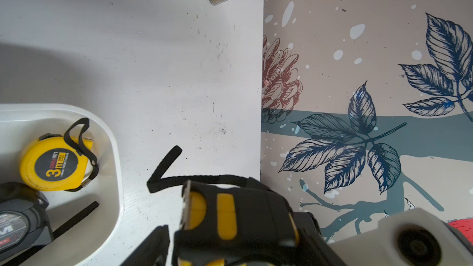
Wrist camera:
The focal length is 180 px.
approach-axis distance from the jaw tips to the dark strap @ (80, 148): 0.11 metres
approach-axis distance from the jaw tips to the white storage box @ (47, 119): 0.12 metres
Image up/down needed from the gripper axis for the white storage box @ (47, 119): up
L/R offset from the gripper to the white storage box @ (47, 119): left 0.21 metres
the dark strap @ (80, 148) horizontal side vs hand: left
